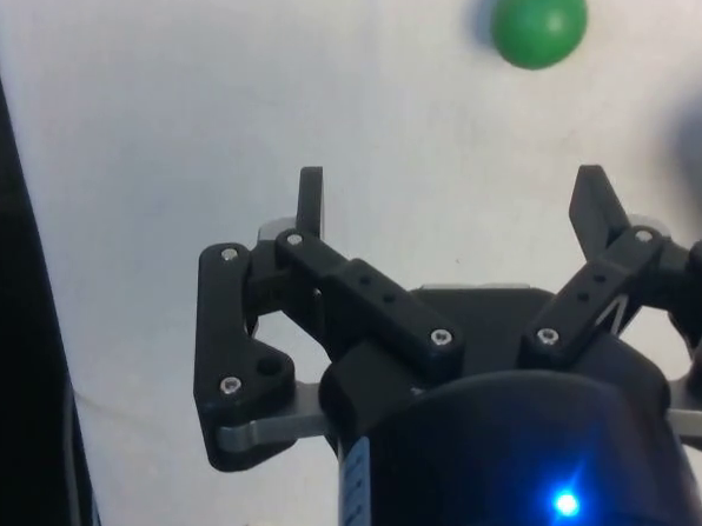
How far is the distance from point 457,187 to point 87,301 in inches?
10.17

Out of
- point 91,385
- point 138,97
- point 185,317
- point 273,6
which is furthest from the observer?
point 91,385

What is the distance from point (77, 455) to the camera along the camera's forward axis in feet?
2.001

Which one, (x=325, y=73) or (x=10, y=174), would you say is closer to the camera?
(x=325, y=73)

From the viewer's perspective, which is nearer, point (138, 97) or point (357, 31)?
point (357, 31)

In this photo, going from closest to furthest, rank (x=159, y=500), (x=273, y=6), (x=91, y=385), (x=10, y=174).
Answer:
(x=273, y=6)
(x=10, y=174)
(x=91, y=385)
(x=159, y=500)

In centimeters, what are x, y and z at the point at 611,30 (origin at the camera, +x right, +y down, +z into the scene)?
(12.9, -11.5, 35.9)

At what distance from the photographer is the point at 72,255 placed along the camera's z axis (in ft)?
1.516

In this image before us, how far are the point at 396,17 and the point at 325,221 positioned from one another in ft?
0.428

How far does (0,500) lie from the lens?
0.809 metres

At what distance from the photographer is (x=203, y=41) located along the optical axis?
1.213 ft

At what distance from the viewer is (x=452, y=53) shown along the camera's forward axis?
0.369 m

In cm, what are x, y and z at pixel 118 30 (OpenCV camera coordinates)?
(-11.7, -11.7, 36.8)

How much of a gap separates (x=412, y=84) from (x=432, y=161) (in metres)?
0.049

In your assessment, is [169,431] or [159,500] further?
[159,500]

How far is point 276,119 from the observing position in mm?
395

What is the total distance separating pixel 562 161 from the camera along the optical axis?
40.7cm

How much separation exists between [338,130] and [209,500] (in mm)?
392

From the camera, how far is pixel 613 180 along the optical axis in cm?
41.4

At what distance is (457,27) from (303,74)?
0.269 feet

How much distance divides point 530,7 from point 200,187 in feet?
0.688

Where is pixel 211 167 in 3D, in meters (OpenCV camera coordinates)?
(-0.080, -0.055, 0.416)

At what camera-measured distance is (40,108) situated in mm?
397
